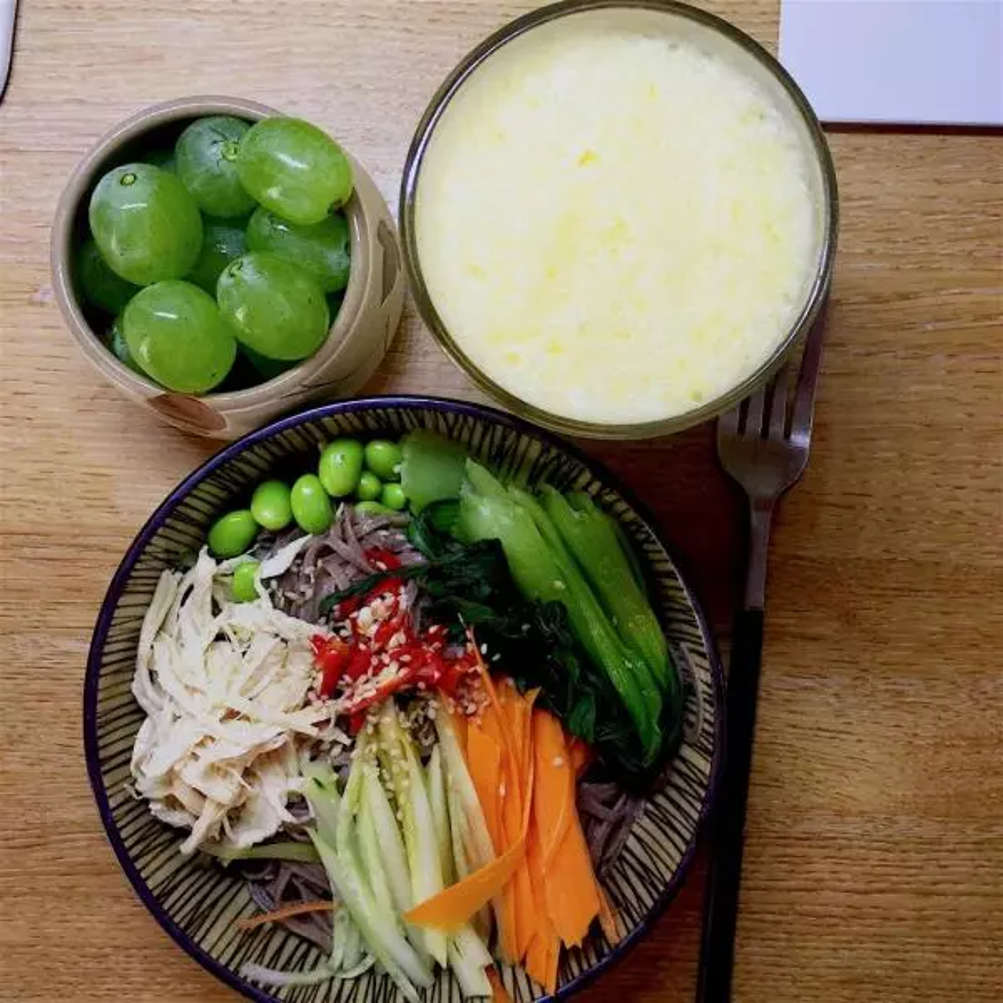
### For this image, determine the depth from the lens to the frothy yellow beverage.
47.0 cm.

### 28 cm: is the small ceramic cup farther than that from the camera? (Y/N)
Y.

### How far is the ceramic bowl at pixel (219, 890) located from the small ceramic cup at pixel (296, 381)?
14.7 cm.

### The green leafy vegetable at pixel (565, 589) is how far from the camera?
52.5 cm.

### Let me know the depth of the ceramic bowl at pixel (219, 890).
53.7 cm.

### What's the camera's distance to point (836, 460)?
55.1 cm.

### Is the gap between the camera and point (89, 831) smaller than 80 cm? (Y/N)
Y.

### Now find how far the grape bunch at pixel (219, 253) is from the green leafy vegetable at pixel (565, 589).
13.1 cm.

